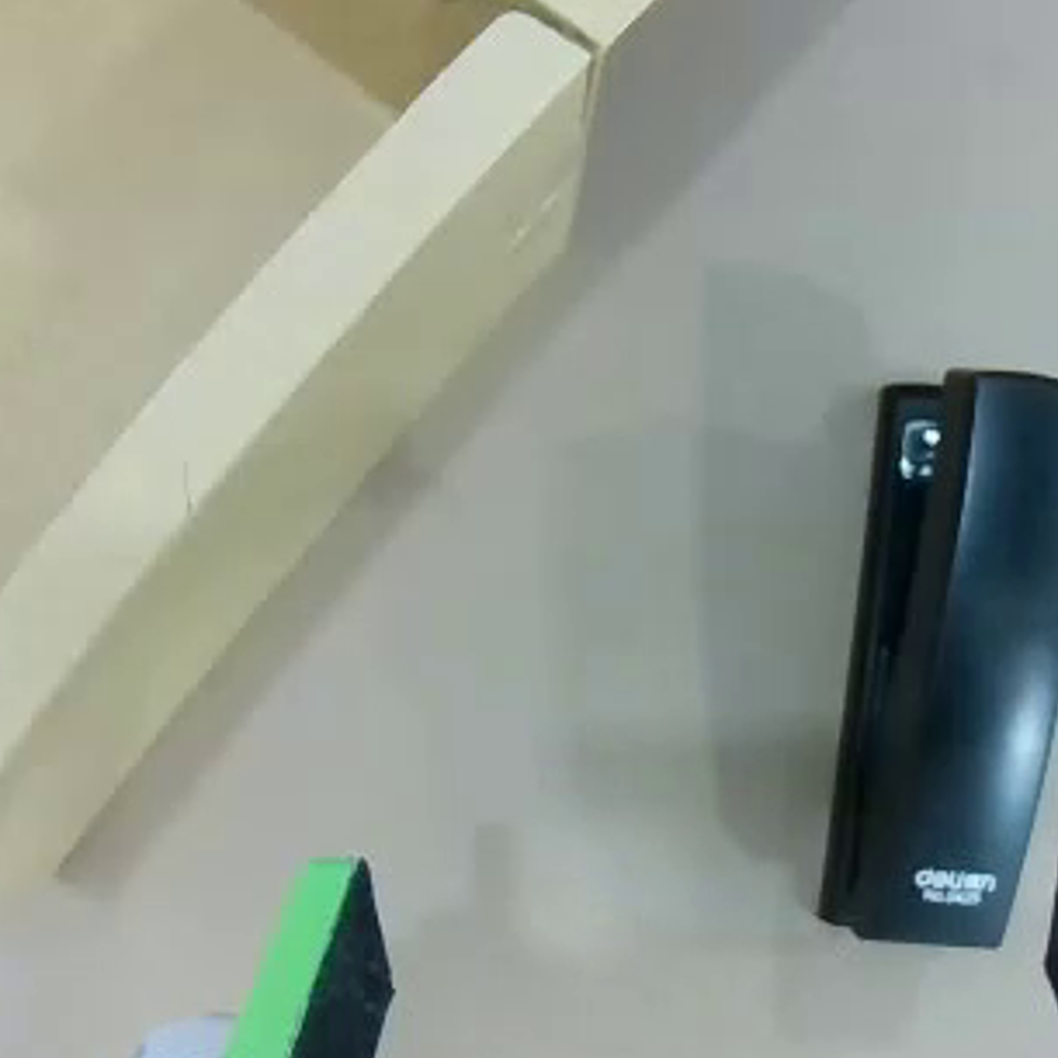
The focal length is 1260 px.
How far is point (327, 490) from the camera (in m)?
0.237
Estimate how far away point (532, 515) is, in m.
0.264
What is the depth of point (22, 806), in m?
0.183
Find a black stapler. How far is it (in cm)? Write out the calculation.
Position in the image: (969, 664)
Edges: (926, 943), (995, 372)
Apparent span = √((995 − 926)² + (943 − 372)²) = 575 px
Real span ≈ 10.9 cm
Depth = focal length × real span / apparent span = 1260 × 10.9 / 575 = 23.9 cm
